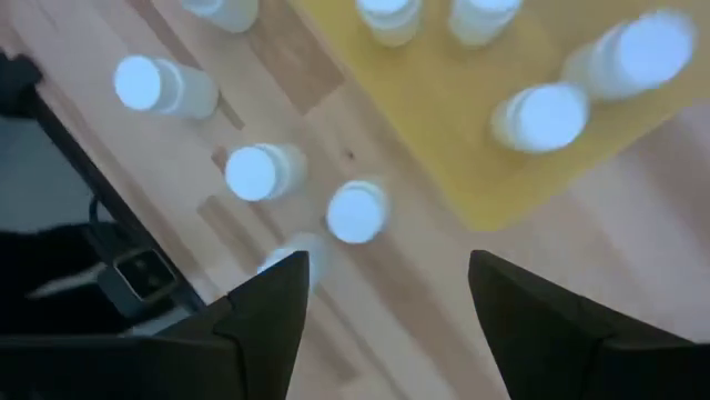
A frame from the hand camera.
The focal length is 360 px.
how wide is the round white cap @ (250, 170), more than 82 millimetres? (yes/no)

No.

how wide is the bottle @ (161, 87), more than 70 millimetres? (yes/no)

No.

Give the true size of the bottle @ (161, 87) along its longest axis. A rough figure will do. Write numbers in words.

Seventy-five millimetres.

Estimate how far from the lens the bottle @ (161, 87) is. A rough figure will do. Write numbers in words.

Two hundred forty millimetres.

